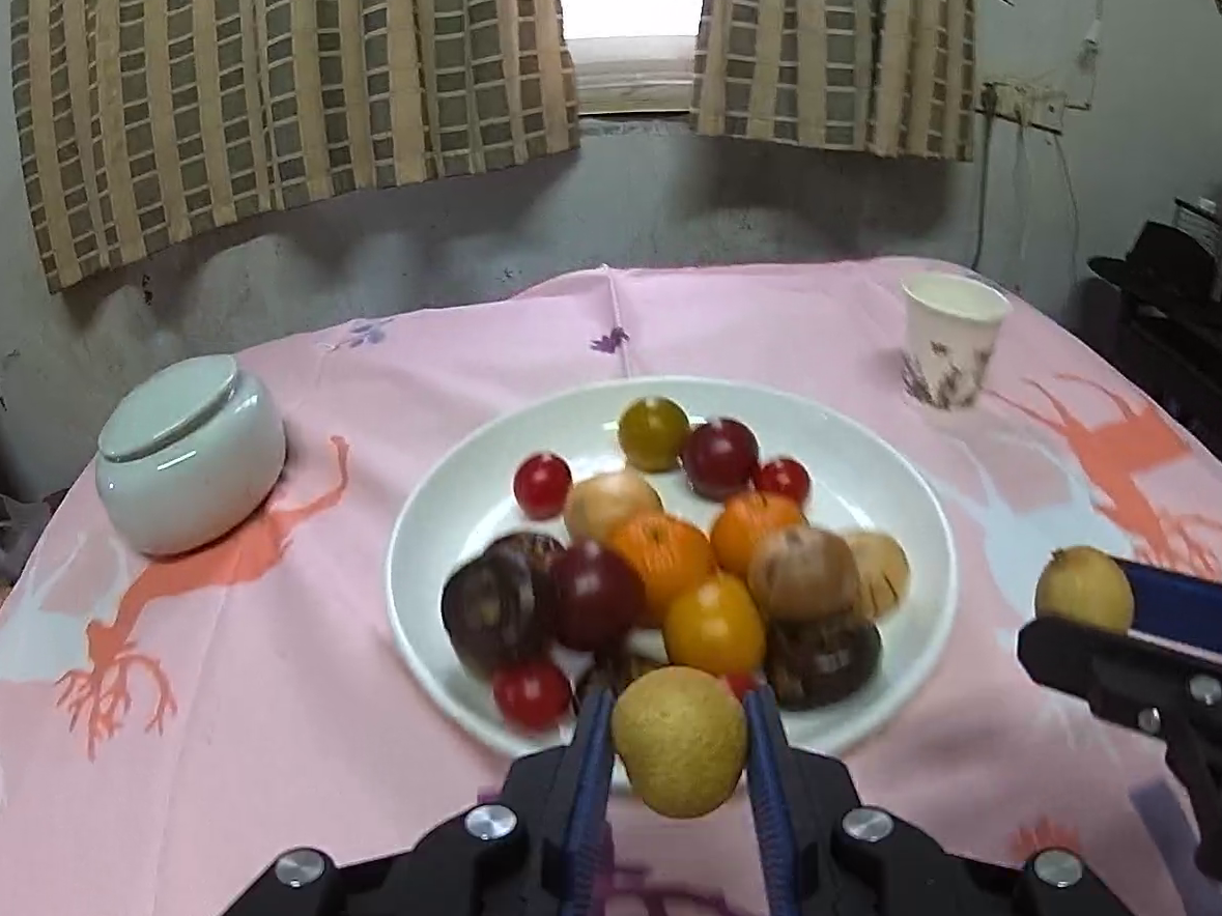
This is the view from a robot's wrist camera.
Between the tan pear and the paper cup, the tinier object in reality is the tan pear.
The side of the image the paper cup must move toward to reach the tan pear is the left.
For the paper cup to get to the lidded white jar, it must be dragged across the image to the left.
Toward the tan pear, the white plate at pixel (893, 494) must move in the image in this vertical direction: down.
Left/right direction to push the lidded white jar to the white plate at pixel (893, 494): right.
